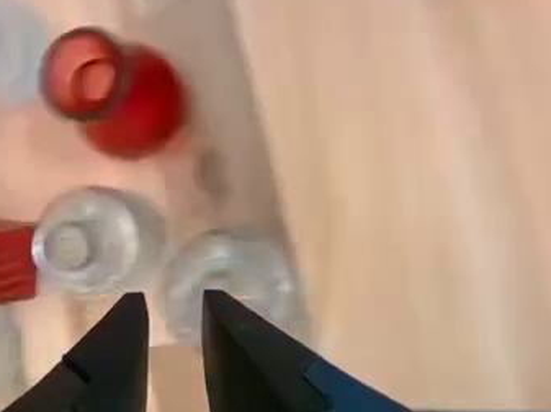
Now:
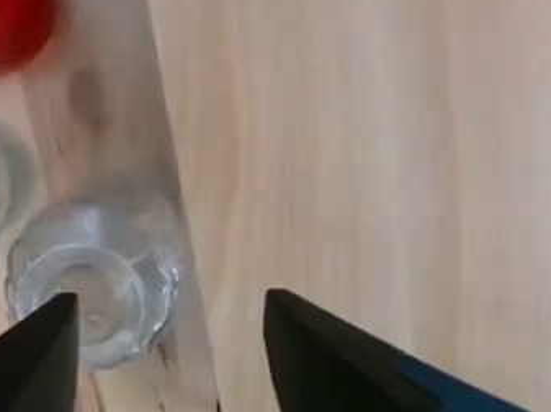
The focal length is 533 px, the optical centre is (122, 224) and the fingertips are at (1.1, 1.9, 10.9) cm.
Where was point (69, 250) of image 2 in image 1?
[201, 280]
